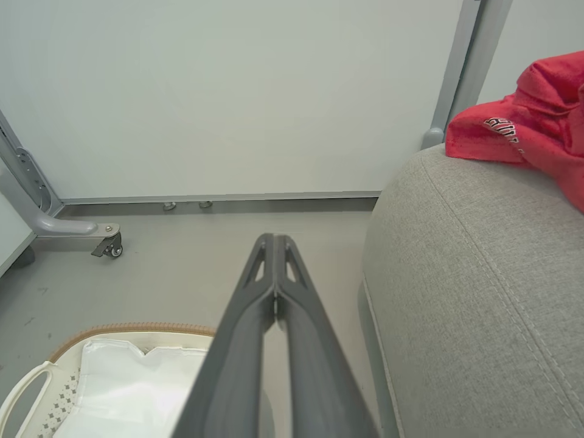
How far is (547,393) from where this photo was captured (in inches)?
7.49

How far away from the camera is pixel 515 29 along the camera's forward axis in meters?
0.540

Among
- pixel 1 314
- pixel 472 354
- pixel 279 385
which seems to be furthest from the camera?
pixel 1 314

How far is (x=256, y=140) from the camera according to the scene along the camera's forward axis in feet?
2.202

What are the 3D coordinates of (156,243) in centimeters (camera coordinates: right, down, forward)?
(-35.1, 6.4, 74.5)

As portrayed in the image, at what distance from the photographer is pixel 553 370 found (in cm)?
19.4

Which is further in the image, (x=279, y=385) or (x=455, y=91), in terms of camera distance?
(x=455, y=91)

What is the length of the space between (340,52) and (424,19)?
0.148 metres

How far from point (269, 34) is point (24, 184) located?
27.46 inches

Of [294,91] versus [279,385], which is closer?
[279,385]

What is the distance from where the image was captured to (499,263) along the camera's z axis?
0.831 ft

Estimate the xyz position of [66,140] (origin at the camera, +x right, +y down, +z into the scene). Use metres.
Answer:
(-0.539, -0.187, 0.658)

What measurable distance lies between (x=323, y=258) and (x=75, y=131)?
649 millimetres

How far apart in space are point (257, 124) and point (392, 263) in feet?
1.397

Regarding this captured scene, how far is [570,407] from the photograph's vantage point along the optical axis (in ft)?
0.589

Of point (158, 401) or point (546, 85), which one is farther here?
point (158, 401)

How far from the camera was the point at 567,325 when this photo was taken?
204 millimetres

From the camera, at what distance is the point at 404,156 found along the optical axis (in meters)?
0.700

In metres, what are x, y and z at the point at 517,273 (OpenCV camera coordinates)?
(0.173, 0.042, 0.241)

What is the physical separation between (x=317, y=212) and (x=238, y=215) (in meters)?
0.218

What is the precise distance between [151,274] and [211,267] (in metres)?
0.142

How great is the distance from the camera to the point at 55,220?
0.666 m

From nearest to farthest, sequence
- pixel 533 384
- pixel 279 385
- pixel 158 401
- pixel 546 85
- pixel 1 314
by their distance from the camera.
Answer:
pixel 533 384
pixel 546 85
pixel 158 401
pixel 279 385
pixel 1 314
